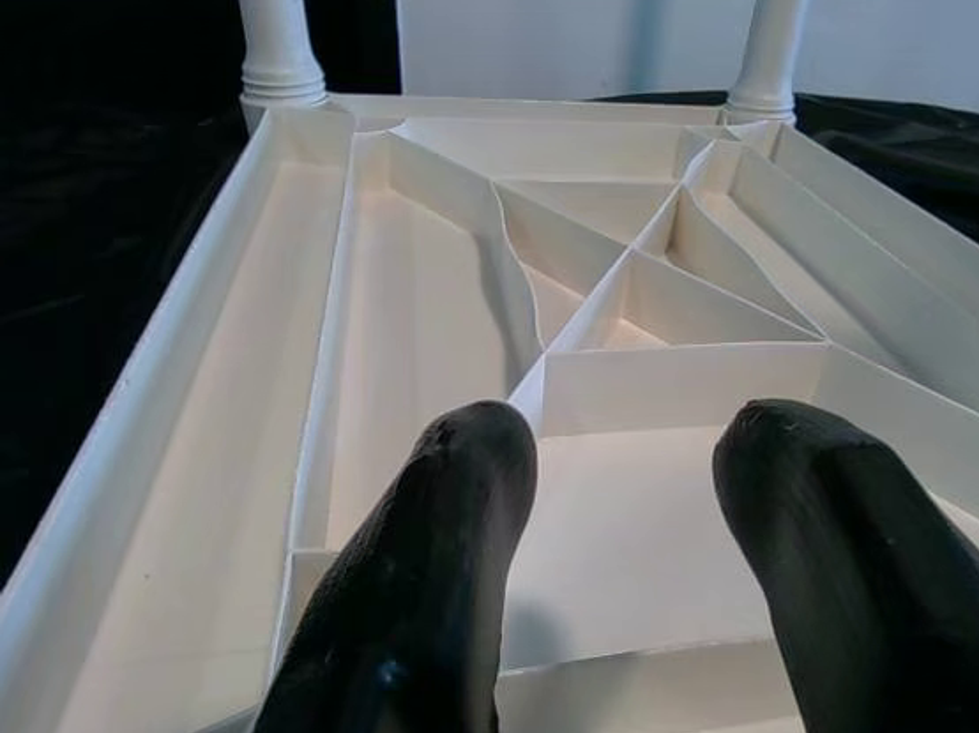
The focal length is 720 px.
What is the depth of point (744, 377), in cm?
26.1
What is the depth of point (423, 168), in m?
0.39
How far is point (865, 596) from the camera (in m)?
0.06
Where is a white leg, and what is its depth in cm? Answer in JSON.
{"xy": [280, 68], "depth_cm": 42.2}
